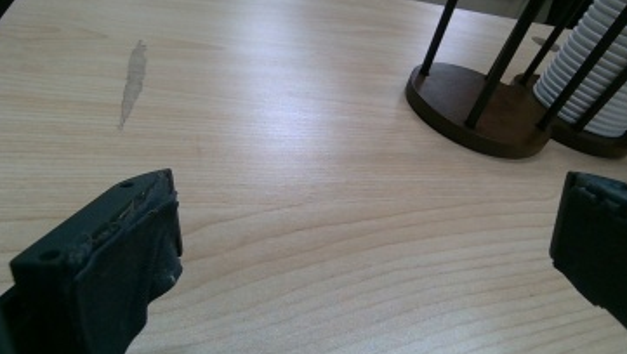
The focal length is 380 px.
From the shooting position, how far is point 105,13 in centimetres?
26.2

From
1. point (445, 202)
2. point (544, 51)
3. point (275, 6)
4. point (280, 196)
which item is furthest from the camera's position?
point (275, 6)

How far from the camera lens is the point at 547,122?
0.26m

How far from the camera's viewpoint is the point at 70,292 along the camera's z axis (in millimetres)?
55

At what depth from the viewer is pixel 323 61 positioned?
284mm

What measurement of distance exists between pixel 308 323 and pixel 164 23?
0.24 metres

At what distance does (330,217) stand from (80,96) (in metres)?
0.14

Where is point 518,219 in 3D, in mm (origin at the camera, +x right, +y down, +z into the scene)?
(110, 23, 198)

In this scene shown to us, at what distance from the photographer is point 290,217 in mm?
164

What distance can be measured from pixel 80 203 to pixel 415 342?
0.445 feet

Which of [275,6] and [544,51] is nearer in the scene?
[544,51]

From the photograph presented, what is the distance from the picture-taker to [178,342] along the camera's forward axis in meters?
0.12

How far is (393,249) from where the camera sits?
0.16m

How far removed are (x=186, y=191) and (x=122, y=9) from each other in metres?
0.19

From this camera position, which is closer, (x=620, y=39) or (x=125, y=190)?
(x=125, y=190)

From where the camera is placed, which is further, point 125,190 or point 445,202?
point 445,202

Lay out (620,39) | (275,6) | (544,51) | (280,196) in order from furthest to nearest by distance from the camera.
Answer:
(275,6), (544,51), (620,39), (280,196)

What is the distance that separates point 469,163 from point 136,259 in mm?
204

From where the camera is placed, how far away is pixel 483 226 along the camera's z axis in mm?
188

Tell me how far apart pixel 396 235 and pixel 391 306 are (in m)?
0.04

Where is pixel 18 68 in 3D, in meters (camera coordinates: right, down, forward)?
(-0.151, -0.056, 0.198)

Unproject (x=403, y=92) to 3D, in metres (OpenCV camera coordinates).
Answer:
(0.067, -0.062, 0.276)

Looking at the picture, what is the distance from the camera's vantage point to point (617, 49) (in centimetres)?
24.1
